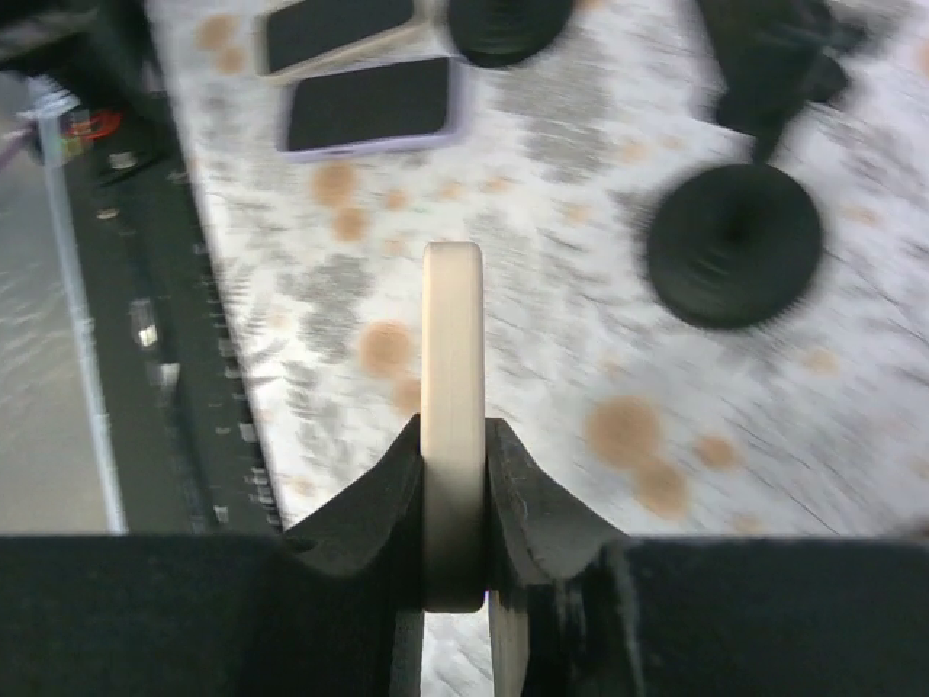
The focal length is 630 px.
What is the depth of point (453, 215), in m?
0.458
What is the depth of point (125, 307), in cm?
51.4
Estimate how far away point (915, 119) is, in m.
0.388
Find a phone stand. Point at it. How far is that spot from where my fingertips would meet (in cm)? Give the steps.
Where the fingertips would meet: pixel (459, 433), depth ~ 14.9 cm
Phone stand: pixel (501, 29), depth ~ 46.8 cm
Forward = object depth - fingertip depth = 46.8 - 14.9 = 31.9 cm
Right of the fingertips ~ 2.9 cm
Down from the fingertips ~ -26.2 cm
Total distance = sqrt(forward**2 + right**2 + down**2) = sqrt(31.9**2 + 2.9**2 + (-26.2)**2) = 41.4 cm
